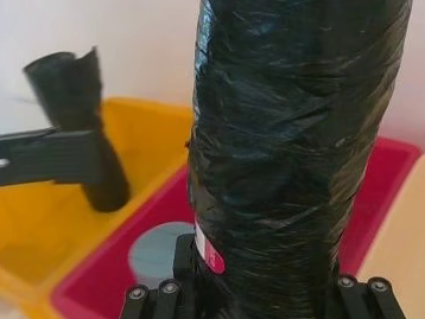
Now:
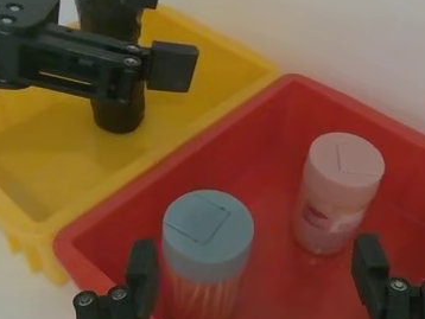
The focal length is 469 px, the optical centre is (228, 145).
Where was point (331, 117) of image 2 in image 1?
hidden
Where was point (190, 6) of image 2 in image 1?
[152, 91]
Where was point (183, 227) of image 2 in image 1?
[145, 255]
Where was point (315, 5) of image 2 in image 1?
hidden
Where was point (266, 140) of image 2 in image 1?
hidden
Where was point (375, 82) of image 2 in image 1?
hidden
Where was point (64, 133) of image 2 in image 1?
[68, 223]
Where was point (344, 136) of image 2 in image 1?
hidden
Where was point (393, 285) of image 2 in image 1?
on the gripper
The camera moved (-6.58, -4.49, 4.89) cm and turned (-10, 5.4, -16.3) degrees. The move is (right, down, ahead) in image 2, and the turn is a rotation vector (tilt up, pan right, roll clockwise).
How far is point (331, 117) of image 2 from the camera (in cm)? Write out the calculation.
In image 1: hidden, so can't triangulate
Estimated depth ≈ 36.5 cm
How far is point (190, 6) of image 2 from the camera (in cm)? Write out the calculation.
In image 1: (152, 91)
Lens distortion: small
With the camera's turn undone = (152, 91) rotated by (10, -5.4, 16.3) degrees = (134, -23)
Disparity in x = 134 - 190 = -56 px
Pixels from centre = 134 - 228 = -94 px
Depth = (focal length * move right - pixels from centre * move ahead) / disparity = (469 * (-6.58) - (-94) * 4.89) / (-56) = (-3086.02 - (-459.66)) / (-56) = -2626.36 / (-56) = 46.9 cm
